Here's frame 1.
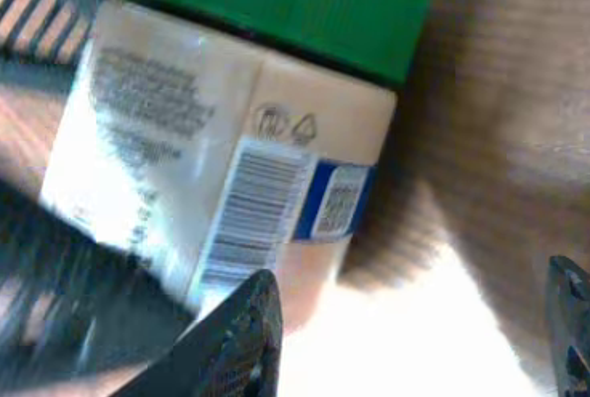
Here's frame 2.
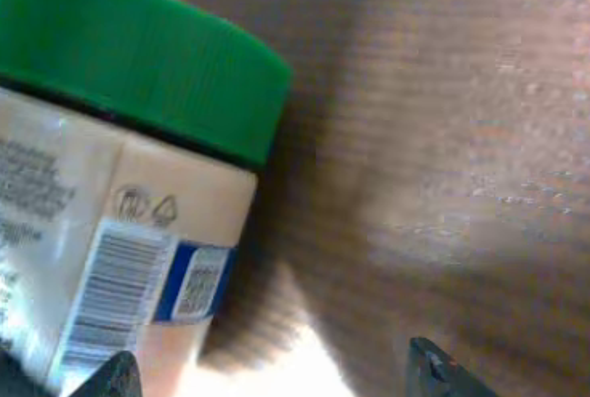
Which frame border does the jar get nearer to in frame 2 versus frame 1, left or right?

left

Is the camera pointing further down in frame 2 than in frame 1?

no

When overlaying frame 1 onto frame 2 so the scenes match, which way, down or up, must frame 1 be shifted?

down

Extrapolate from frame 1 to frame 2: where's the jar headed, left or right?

left

